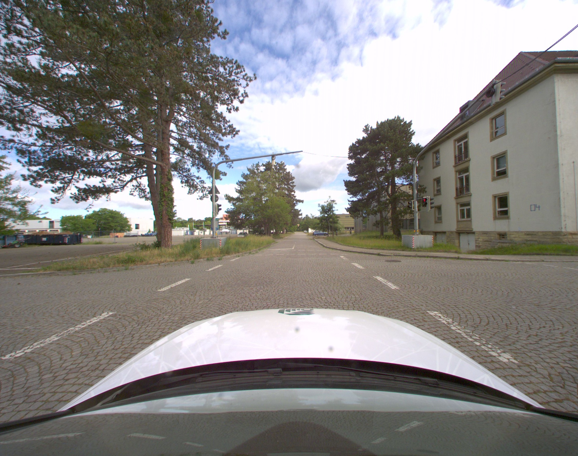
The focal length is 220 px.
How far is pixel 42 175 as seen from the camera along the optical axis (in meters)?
13.5

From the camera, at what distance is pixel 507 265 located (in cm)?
828

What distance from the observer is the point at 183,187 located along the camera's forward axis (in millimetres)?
21400

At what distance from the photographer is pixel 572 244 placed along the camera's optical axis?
13110 mm

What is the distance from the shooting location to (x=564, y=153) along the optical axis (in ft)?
47.2

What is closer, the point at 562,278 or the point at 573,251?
the point at 562,278

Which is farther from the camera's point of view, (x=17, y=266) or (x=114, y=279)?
(x=17, y=266)

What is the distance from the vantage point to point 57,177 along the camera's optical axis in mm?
13937

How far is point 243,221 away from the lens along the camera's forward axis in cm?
5059

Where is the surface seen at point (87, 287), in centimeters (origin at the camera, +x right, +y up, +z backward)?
(-598, -175, -631)

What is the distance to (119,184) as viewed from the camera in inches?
661

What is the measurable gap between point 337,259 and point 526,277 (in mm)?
6618

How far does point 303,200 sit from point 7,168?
48.2 metres

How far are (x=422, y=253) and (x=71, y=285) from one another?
52.1 ft

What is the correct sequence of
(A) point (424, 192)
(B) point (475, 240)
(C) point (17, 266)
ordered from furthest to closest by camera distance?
1. (A) point (424, 192)
2. (B) point (475, 240)
3. (C) point (17, 266)

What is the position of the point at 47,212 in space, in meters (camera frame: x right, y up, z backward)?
(-27.82, 1.60, -24.48)

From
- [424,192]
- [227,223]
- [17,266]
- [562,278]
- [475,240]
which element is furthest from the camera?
[227,223]

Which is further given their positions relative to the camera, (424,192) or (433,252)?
(424,192)

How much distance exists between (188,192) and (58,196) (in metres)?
9.43

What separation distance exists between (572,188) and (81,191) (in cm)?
3430

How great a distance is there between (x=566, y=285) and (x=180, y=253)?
49.3 feet

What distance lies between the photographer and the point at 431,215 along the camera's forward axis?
93.8ft

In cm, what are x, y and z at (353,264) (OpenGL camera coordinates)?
(259, -160, -926)
